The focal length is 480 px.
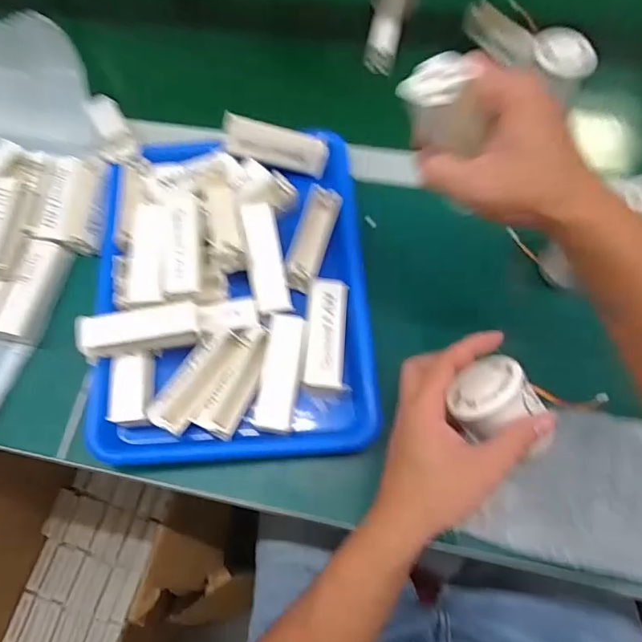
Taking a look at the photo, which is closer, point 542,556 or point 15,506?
point 542,556

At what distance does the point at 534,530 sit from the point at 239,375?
0.273 meters

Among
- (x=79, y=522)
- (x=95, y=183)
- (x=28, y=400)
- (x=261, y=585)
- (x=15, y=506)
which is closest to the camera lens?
(x=28, y=400)

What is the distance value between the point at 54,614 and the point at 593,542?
3.370 ft

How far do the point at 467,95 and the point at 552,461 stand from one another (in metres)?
0.294

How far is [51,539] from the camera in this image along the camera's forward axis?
0.962 meters

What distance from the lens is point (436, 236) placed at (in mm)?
484

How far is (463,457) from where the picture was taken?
0.319m

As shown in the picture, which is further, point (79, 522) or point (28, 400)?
point (79, 522)

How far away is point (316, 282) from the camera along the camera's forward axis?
0.445 m

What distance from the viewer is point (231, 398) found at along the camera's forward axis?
16.01 inches

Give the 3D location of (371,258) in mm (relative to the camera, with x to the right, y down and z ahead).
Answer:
(51, -64, 507)

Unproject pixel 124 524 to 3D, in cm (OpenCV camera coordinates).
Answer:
(-42.5, 44.1, 97.0)

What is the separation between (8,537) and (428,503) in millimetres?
942

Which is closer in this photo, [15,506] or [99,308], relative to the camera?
[99,308]

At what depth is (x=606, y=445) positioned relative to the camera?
16.06 inches

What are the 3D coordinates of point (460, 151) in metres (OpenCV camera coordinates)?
(0.084, -0.103, 0.308)

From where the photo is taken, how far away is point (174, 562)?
663 millimetres

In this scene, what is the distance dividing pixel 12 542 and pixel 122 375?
75.6cm

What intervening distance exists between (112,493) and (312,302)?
83.1 centimetres

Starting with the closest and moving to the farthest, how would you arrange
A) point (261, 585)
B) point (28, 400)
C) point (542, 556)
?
1. point (542, 556)
2. point (28, 400)
3. point (261, 585)

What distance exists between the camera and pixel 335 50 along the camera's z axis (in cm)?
80.6

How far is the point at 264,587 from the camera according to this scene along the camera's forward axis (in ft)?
1.823
